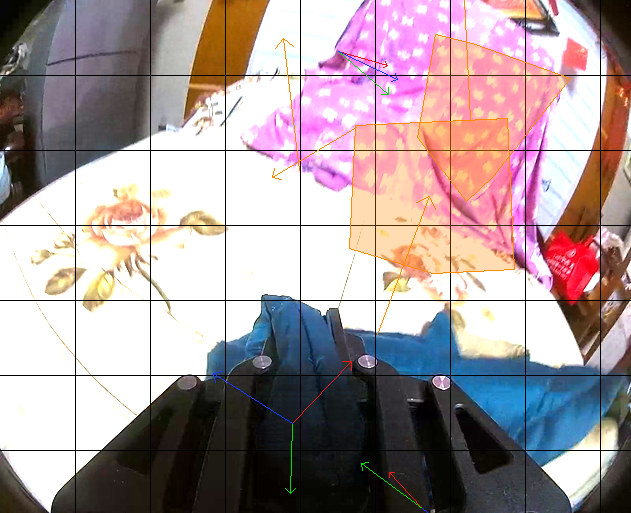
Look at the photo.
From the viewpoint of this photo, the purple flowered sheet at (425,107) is 69.6cm away.
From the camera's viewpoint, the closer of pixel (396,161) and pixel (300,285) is pixel (300,285).
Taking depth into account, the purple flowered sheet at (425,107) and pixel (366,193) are 49.5cm apart.
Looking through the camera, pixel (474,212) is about 76.0cm away.
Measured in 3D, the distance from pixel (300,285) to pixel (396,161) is 54.6cm.
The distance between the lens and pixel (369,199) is 56.4cm.
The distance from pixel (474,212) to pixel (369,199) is 51.5cm.
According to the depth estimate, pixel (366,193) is 59.0cm from the camera.
